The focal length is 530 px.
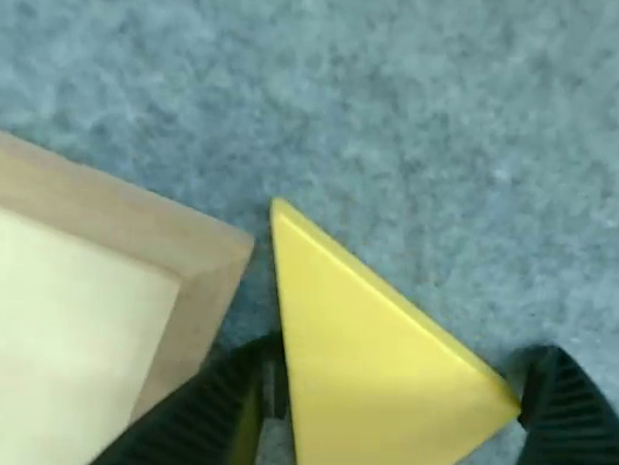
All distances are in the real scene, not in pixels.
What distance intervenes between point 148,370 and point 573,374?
0.083 meters

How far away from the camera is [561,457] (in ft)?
0.267

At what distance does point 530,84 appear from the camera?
0.091 metres

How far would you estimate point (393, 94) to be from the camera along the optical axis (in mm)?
93

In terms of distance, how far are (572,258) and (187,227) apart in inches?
2.93

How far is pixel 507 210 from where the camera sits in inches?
3.94

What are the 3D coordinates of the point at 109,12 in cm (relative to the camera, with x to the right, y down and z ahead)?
(-3.3, -3.6, 9.0)

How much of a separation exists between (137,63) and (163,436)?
2.47 inches

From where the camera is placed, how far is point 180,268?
0.322ft

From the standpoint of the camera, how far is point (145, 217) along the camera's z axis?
94 millimetres

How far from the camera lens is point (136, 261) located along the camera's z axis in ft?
0.344

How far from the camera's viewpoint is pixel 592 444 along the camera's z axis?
0.272 feet

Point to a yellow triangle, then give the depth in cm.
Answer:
[364, 374], 10.5 cm

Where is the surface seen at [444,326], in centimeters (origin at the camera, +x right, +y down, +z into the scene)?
(2.8, 2.0, 11.1)

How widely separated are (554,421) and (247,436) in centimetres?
5.4

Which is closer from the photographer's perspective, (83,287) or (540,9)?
(540,9)
